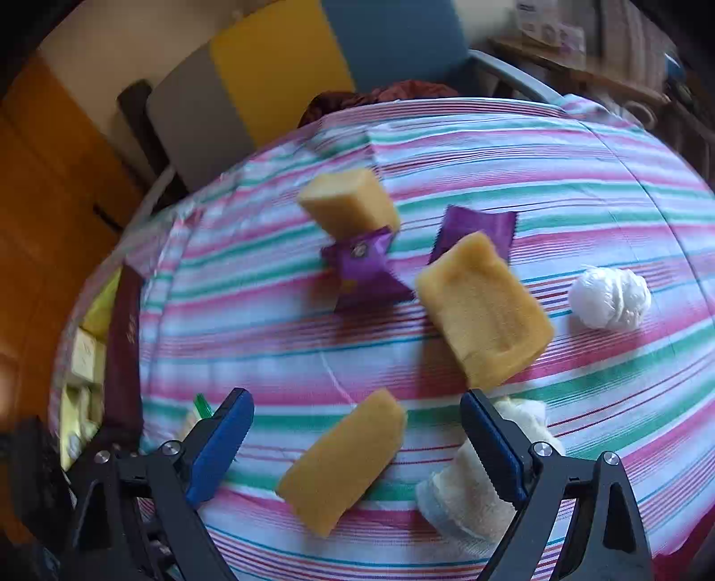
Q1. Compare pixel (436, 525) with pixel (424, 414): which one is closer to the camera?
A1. Pixel (436, 525).

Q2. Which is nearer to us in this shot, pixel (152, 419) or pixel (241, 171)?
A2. Pixel (152, 419).

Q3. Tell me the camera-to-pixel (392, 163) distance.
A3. About 0.271 m.

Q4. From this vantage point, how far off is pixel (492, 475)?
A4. About 0.071 m.

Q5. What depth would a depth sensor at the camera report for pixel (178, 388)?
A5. About 0.218 m.

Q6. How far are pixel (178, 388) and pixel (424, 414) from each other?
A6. About 0.222 m.

